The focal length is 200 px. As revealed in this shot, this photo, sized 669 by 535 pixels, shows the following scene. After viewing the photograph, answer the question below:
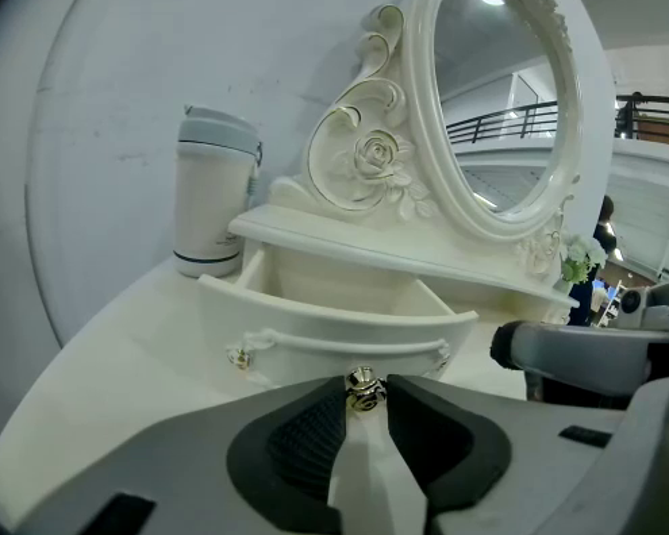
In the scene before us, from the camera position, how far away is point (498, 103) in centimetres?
220.1

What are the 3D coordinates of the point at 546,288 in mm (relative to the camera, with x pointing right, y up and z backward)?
(562, -56, -369)

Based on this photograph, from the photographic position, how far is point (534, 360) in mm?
64

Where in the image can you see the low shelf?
[381, 247]

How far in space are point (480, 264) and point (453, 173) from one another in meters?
0.205

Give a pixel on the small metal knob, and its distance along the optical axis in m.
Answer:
[364, 387], 0.099 m

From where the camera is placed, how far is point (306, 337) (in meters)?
0.102

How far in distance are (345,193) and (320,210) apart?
0.039 m

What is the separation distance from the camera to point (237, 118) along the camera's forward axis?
0.559 feet

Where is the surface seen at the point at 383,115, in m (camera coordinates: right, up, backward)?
(0.059, 0.207, -0.233)

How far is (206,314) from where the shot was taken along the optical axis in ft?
0.365

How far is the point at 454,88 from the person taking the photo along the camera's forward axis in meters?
2.000

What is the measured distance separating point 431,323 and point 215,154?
234 millimetres

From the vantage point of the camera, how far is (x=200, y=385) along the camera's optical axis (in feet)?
0.376

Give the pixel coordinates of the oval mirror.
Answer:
[503, 100]

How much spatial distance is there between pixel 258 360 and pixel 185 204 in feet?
0.592

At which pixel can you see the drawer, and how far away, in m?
(341, 320), 0.100 m

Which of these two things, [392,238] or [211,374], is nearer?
[211,374]

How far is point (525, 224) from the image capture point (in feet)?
1.032

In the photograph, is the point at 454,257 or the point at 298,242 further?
the point at 454,257

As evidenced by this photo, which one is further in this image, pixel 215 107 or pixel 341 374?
pixel 215 107
